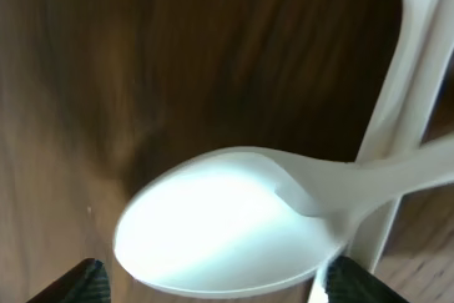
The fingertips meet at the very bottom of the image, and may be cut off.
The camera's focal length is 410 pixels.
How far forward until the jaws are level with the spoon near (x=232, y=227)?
0.5 cm.
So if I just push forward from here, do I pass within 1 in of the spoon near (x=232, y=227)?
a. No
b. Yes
b
